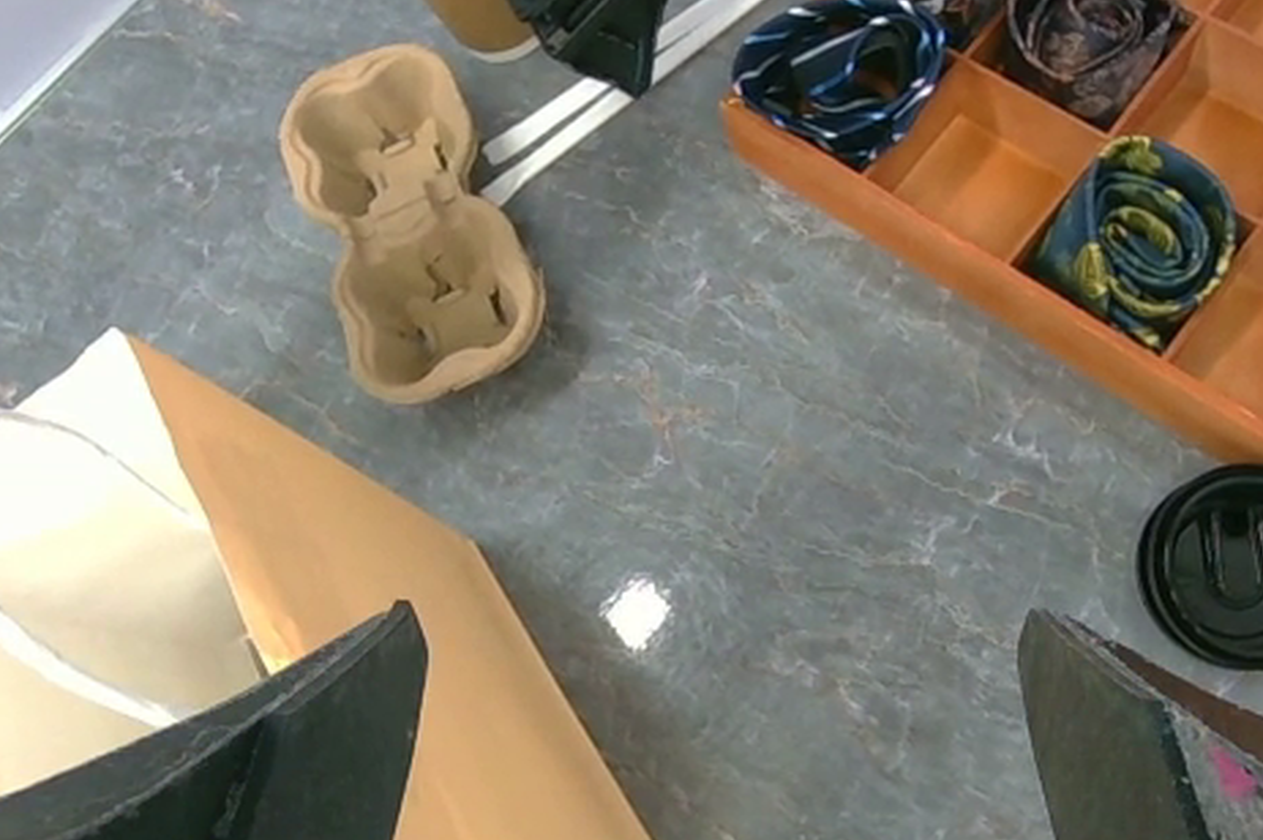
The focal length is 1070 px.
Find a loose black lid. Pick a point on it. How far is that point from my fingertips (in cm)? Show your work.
Where the fingertips would meet: at (720, 637), depth: about 14.9 cm
Loose black lid: at (1247, 563), depth: about 47.6 cm
Ahead = object depth - fingertip depth = 47.6 - 14.9 = 32.7 cm
Right of the fingertips: about 23.2 cm
Down from the fingertips: about 1.3 cm
Distance = sqrt(ahead^2 + right^2 + down^2) = sqrt(32.7^2 + 23.2^2 + 1.3^2) = 40.1 cm
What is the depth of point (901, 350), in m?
0.551
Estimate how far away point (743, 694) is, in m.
0.515
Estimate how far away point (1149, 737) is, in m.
0.105
